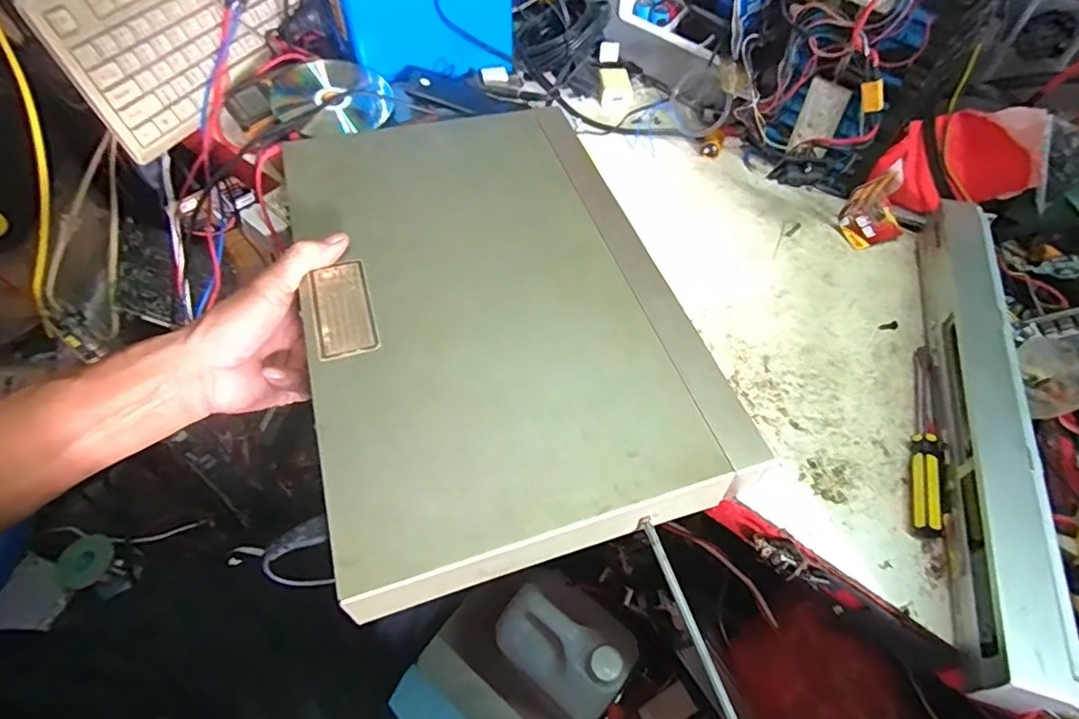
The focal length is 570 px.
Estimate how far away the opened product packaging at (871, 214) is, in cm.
55.5
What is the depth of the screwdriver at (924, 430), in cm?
43.1
